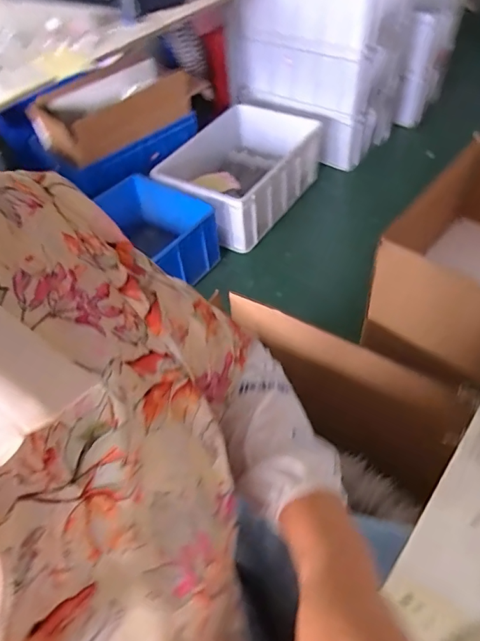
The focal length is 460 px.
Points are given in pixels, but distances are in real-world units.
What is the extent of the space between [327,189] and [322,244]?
0.36m

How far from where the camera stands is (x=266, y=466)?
30.8 centimetres

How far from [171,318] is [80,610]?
0.17 meters

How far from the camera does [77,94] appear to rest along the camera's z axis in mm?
1923

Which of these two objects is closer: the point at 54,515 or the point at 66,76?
the point at 54,515

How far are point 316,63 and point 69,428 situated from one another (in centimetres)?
192.1

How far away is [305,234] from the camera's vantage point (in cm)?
176.6

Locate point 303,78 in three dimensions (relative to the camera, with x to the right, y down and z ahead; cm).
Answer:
(25.5, -97.6, 184.2)

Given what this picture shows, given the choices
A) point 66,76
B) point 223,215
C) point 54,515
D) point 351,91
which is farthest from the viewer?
point 351,91

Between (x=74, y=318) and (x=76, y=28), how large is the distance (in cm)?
153.5

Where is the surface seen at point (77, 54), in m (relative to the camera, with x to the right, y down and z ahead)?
(-0.470, -0.772, 1.327)

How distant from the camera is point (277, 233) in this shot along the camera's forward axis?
178.5cm

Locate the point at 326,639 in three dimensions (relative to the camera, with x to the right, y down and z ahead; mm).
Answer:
(41, 150, 215)

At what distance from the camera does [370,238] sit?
64.36 inches

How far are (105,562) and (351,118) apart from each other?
1.94m

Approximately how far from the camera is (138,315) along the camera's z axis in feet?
0.88

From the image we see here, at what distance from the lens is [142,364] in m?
0.26

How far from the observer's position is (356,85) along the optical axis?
5.767 ft

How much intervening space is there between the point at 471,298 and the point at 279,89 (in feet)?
5.05

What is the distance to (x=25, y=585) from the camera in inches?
7.21

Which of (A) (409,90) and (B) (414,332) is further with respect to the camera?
(A) (409,90)

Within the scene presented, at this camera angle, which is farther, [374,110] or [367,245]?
[374,110]

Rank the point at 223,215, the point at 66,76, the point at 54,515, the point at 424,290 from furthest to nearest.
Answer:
the point at 223,215
the point at 66,76
the point at 424,290
the point at 54,515
